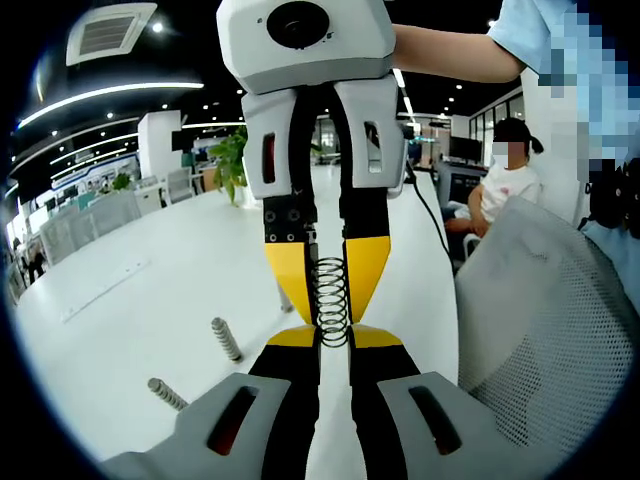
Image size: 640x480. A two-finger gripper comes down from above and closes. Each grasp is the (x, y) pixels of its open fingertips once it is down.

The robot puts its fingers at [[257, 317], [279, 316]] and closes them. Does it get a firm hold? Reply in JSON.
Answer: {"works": false, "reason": "misses"}

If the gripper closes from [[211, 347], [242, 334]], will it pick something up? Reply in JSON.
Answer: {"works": true}

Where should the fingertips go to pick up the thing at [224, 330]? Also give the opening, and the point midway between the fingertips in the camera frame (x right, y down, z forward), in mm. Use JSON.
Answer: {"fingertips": [[210, 351], [244, 333]], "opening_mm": 40, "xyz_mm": [-96, 104, 166]}

